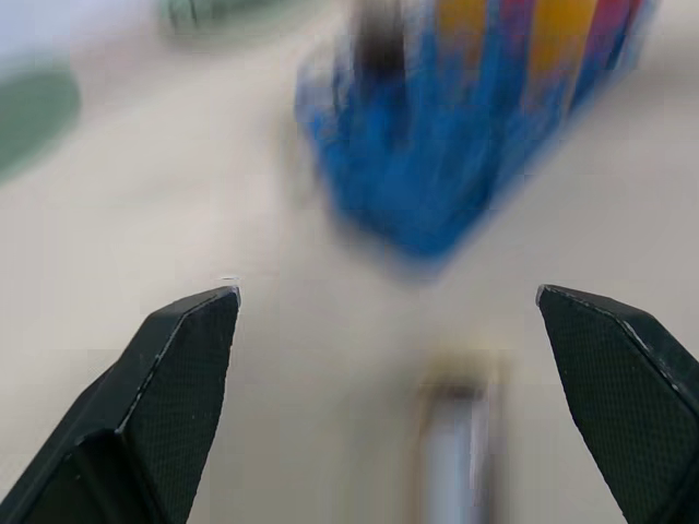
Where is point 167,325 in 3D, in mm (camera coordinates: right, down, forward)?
(-30, 11, 72)

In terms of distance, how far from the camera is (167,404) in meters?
0.066

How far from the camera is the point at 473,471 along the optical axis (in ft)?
0.495

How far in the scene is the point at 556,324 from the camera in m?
0.094

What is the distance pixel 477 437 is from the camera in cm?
15.8

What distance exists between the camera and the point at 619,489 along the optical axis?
0.072m

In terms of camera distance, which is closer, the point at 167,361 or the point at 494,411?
the point at 167,361

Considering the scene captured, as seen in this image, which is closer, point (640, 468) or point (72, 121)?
point (640, 468)

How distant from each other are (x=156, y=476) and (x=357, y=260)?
188mm

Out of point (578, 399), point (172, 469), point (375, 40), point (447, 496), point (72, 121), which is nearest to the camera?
point (172, 469)

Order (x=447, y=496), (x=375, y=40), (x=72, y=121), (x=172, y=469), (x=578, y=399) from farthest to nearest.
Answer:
(x=72, y=121)
(x=375, y=40)
(x=447, y=496)
(x=578, y=399)
(x=172, y=469)

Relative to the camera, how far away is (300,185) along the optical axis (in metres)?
0.289

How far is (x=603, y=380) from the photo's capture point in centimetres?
7.7

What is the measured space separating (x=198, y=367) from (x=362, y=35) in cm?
20.1

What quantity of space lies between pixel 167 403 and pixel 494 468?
135mm

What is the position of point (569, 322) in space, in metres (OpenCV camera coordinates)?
(0.046, 0.013, 0.089)

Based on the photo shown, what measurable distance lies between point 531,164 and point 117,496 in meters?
0.264

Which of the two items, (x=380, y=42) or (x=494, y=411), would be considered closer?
(x=494, y=411)

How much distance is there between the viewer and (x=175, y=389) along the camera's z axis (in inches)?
2.68

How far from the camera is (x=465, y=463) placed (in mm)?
153

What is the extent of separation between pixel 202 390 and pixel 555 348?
7.5 centimetres

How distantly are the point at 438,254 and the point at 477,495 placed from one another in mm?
118

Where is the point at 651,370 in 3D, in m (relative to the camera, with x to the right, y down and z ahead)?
(0.046, 0.017, 0.064)
